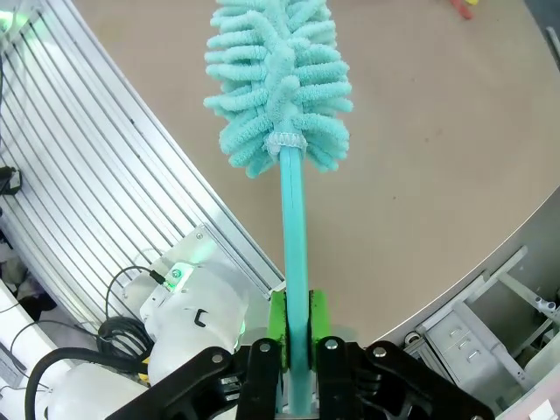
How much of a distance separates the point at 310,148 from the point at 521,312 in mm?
2079

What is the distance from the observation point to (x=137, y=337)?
1.924 feet

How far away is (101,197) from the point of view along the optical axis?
520 mm

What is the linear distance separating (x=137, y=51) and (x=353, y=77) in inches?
10.80

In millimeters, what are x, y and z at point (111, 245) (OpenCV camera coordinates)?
(-319, 54, 544)

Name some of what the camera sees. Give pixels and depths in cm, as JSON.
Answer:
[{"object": "teal duster", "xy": [278, 79], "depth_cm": 12.0}]

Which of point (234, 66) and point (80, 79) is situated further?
point (80, 79)

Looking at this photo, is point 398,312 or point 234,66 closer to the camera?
point 234,66

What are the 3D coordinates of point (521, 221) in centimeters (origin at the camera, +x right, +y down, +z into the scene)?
(40.3, 0.8, 41.1)

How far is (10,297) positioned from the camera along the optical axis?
1.533ft

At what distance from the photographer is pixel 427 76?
353 mm

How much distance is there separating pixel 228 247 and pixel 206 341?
20.1 centimetres

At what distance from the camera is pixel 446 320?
1.376 meters

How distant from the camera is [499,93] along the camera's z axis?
14.07 inches

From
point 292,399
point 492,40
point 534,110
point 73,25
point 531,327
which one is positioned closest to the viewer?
point 292,399

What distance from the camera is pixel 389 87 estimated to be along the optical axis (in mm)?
357

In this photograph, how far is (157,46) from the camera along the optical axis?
334mm

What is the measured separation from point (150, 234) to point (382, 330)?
1.413 ft
